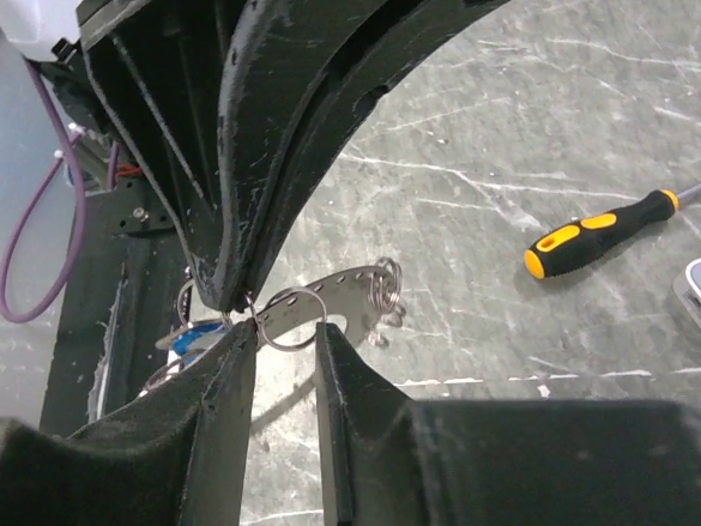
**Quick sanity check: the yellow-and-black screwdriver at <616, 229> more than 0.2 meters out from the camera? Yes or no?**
Yes

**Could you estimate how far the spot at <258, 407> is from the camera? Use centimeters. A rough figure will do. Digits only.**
37

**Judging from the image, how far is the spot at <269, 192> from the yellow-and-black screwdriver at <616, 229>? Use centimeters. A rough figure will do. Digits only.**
30

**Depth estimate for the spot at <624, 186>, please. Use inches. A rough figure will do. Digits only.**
15

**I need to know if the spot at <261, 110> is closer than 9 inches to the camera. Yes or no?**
Yes

